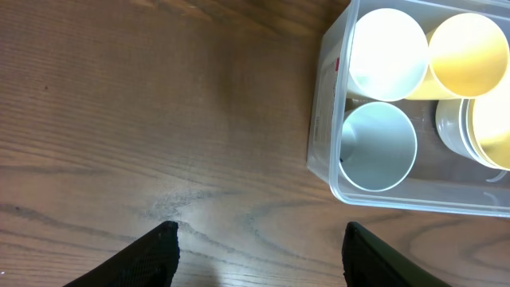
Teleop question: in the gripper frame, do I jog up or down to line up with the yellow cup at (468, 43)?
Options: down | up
up

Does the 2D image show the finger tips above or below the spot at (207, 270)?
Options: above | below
above

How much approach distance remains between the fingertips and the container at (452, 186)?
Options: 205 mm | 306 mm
205 mm

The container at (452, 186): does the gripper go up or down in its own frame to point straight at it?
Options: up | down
down

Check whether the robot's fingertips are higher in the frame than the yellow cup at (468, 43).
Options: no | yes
no

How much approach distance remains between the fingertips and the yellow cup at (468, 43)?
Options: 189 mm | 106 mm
189 mm

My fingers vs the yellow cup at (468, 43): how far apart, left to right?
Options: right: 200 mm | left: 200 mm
right: 200 mm

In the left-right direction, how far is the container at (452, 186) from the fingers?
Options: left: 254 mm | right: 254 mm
right: 254 mm

